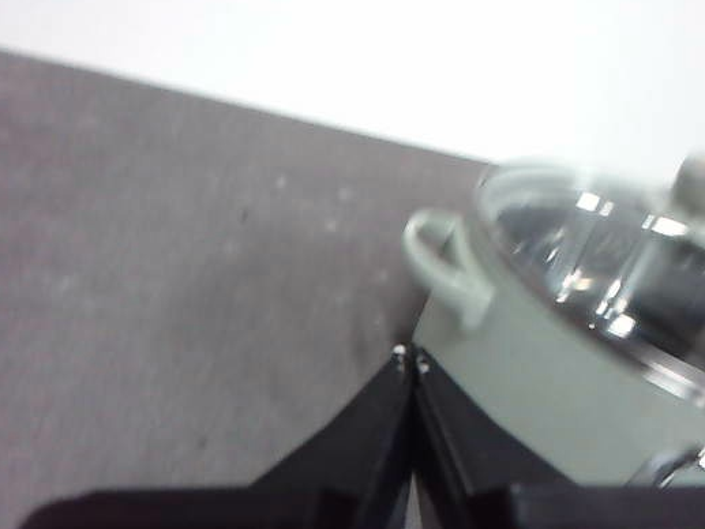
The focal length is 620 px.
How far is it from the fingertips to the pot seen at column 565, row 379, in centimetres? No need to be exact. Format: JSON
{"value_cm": 15}
